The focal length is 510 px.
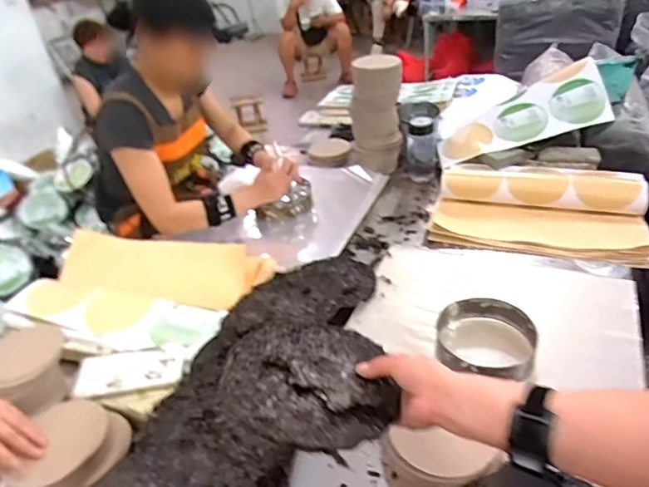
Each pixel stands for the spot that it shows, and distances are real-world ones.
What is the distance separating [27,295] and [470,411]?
39.49 inches

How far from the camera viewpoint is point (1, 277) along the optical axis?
4.946 feet

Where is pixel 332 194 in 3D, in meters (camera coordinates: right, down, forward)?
(0.025, -0.147, 1.509)

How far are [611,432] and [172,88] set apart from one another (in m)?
1.229

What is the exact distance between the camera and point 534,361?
887mm

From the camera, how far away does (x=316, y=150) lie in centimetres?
174.3

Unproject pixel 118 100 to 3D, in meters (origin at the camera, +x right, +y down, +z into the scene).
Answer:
(-0.489, -0.338, 1.203)

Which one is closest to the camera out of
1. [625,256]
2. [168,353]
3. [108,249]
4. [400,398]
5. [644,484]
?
[644,484]

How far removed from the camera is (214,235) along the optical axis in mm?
1511

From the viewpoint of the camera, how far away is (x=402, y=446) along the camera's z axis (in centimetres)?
62.5

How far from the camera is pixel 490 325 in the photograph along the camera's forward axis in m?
0.989

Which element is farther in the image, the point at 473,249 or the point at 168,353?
the point at 473,249

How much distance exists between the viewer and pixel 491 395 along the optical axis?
0.455m

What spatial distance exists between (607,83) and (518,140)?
13.39 inches

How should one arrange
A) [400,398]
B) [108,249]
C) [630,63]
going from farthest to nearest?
1. [630,63]
2. [108,249]
3. [400,398]

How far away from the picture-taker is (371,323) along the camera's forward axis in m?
1.020

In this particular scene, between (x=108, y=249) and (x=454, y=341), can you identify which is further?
(x=108, y=249)

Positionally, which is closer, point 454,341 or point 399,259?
point 454,341

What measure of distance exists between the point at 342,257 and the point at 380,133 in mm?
483

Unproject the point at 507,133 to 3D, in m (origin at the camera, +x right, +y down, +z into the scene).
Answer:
(0.534, -0.321, 1.477)

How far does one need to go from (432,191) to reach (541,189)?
29.3 cm

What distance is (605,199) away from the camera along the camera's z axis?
4.043 feet

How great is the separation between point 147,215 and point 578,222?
3.551ft
